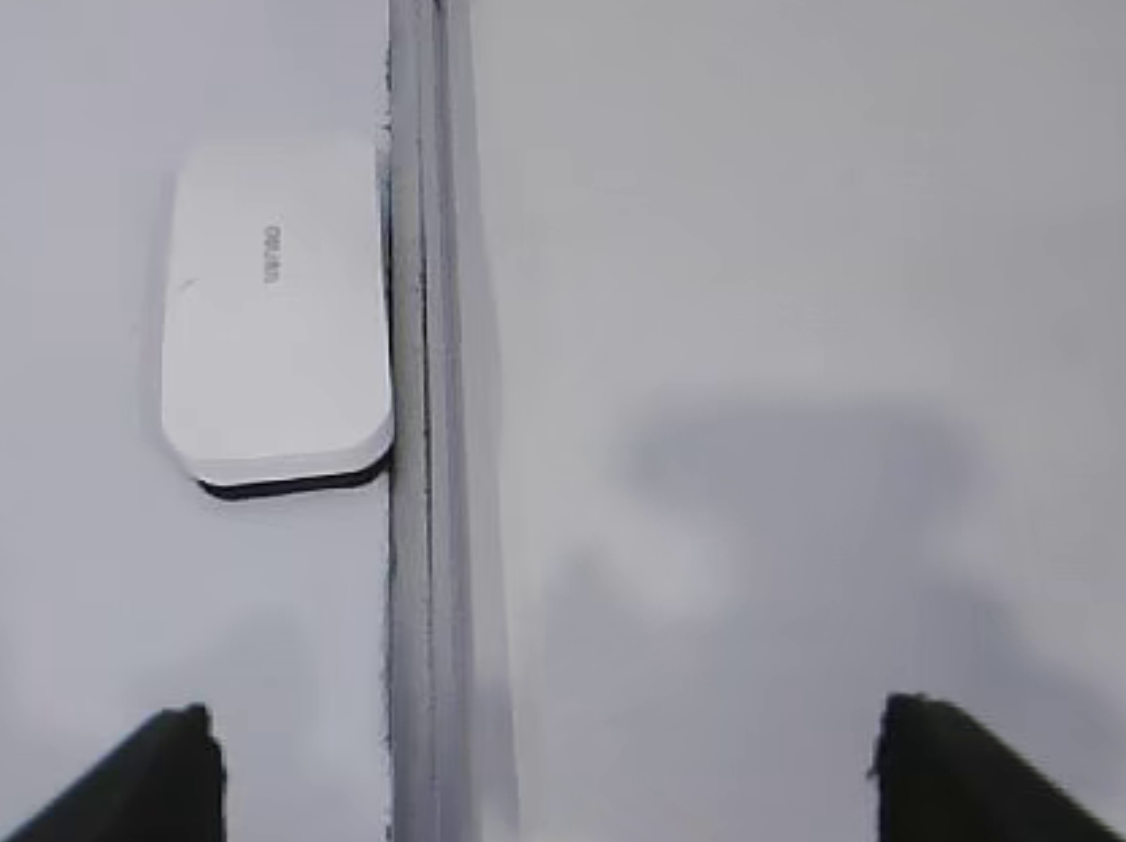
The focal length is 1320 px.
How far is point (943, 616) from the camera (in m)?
0.348
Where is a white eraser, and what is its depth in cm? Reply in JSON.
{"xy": [276, 395], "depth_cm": 35.6}
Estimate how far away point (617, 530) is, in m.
0.367
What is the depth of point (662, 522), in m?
0.367
